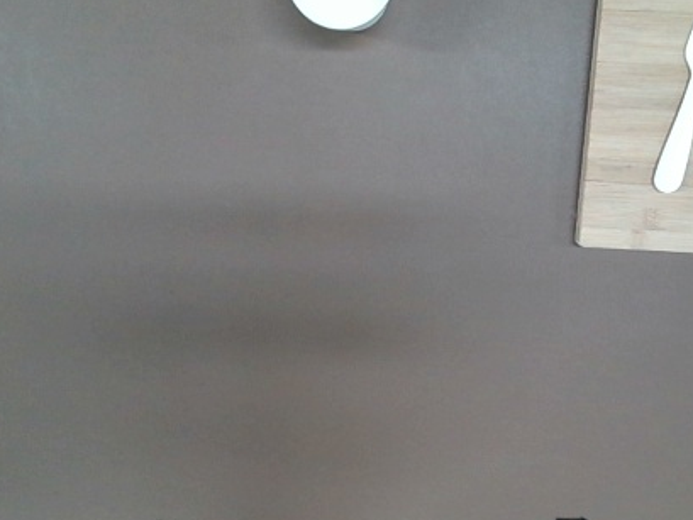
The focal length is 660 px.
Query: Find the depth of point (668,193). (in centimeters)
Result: 51.7 centimeters.
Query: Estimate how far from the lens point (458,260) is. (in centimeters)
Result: 56.2 centimeters.
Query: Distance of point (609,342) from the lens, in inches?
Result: 21.9 inches.
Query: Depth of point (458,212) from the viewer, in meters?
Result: 0.555 meters.
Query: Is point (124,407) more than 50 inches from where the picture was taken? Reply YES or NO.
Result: NO.
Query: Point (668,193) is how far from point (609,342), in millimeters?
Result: 137 millimeters.
